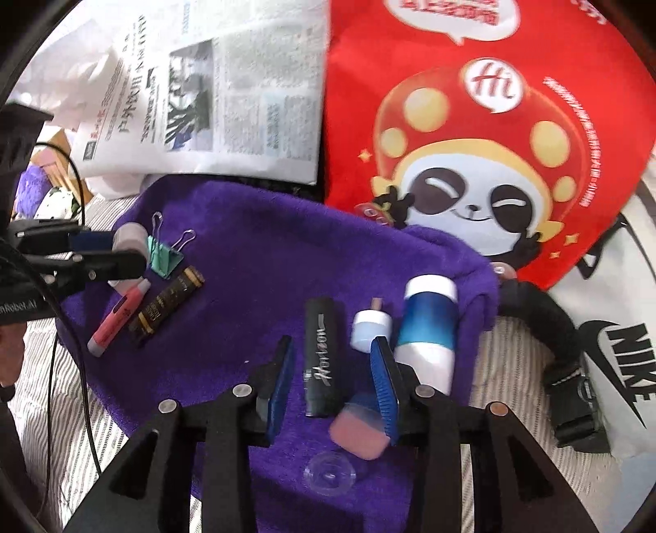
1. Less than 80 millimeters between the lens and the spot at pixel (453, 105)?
No.
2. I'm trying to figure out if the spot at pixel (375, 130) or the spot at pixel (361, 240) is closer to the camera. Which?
The spot at pixel (375, 130).
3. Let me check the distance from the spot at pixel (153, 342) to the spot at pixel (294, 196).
~167 millimeters
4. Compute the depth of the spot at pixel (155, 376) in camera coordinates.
It's 141 millimeters away.
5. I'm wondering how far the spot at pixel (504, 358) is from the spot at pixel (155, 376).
Best guess: 269 millimeters.
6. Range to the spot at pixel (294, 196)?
Approximately 201 millimeters.
